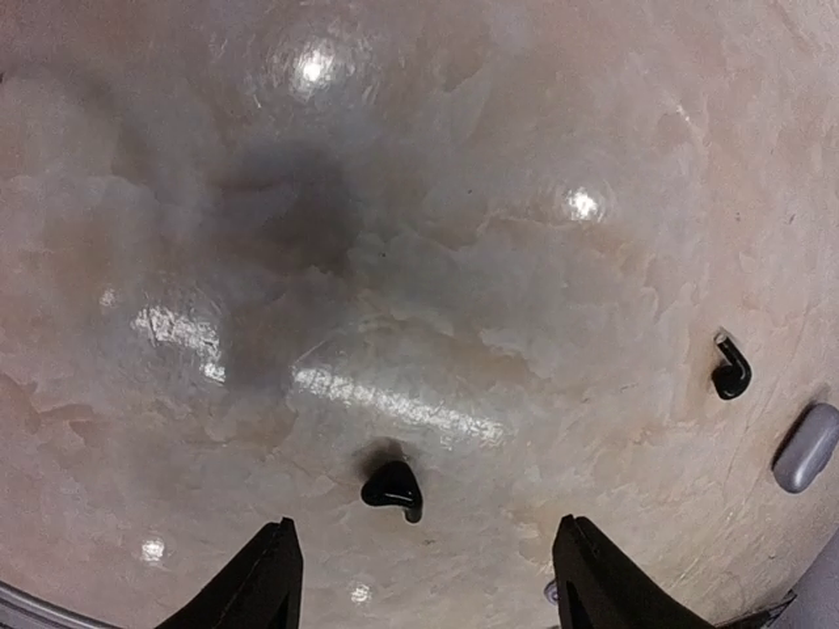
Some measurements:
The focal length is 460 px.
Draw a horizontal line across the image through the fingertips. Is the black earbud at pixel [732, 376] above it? Yes.
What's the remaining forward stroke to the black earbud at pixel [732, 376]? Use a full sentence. The fingertips would come level with the black earbud at pixel [732, 376] after a forward move of 7.8 centimetres.
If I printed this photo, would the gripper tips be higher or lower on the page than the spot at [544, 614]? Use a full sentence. The gripper tips are higher in the photo.
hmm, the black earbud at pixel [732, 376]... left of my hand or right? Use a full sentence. From the hand's current position, the black earbud at pixel [732, 376] is to the right.
